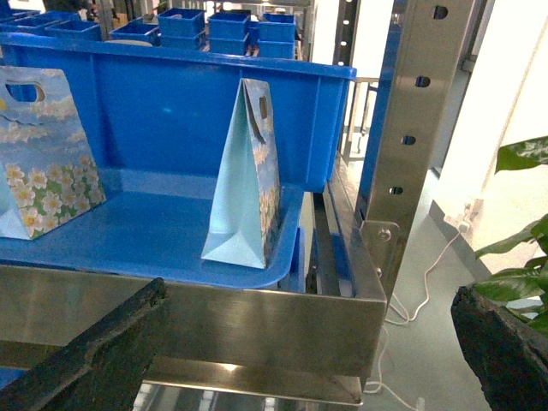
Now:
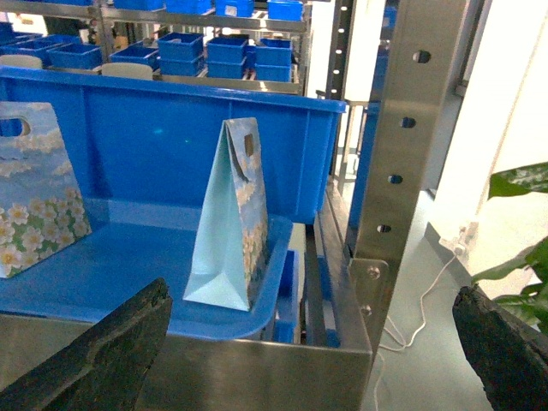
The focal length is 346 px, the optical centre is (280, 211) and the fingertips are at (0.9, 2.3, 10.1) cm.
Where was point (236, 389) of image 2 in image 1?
[255, 337]
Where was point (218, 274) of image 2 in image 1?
[235, 233]
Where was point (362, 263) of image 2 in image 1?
[374, 225]
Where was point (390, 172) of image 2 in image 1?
[404, 133]
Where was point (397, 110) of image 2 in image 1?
[412, 69]
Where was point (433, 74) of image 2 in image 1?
[450, 31]
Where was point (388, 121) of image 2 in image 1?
[402, 80]
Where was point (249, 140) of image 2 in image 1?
[263, 103]
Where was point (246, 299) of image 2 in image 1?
[262, 257]
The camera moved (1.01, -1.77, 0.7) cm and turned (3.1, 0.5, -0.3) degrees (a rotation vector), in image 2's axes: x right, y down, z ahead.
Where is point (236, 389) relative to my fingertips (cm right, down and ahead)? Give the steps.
Same point in image 1: (255, 337)
Lens distortion: small
Without the rotation = (255, 337) rotated by (-3.1, -0.5, 0.3) degrees = (251, 359)
Parallax in y = 359 − 389 = -30 px
Pixels from centre = 359 − 211 = 148 px
Depth = (focal length × move down − pixels from centre × move ahead) / parallax = (346 × (-1.77) − 148 × 0.7) / (-30) = (-612.42 − 103.6) / (-30) = -716.02 / (-30) = 23.9 cm
Right of the camera = (x − centre x) × depth / focal length = (236 − 280) × 23.9 / 346 = -3.0 cm
Down from the camera = (y − centre y) × depth / focal length = (389 − 211) × 23.9 / 346 = 12.3 cm
Offset = (right, down, depth) − fingertips = (-3.0, 12.3, 23.9) − (0.9, 2.3, 10.1) = (-3.9, 10.0, 13.8) cm
Would the fingertips close on that exact spot? no
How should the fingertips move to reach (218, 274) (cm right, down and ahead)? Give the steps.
Same point in image 1: (235, 233)
Lens distortion: small
Without the rotation = (235, 233) rotated by (-3.1, -0.5, 0.3) degrees = (232, 252)
Parallax in y = 252 − 274 = -22 px
Pixels from centre = 252 − 211 = 41 px
Depth = (focal length × move down − pixels from centre × move ahead) / parallax = (346 × (-1.77) − 41 × 0.7) / (-22) = (-612.42 − 28.7) / (-22) = -641.12 / (-22) = 29.1 cm
Right of the camera = (x − centre x) × depth / focal length = (218 − 280) × 29.1 / 346 = -5.2 cm
Down from the camera = (y − centre y) × depth / focal length = (274 − 211) × 29.1 / 346 = 5.3 cm
Offset = (right, down, depth) − fingertips = (-5.2, 5.3, 29.1) − (0.9, 2.3, 10.1) = (-6.1, 3.0, 19.0) cm
Would the fingertips close on that exact spot? no
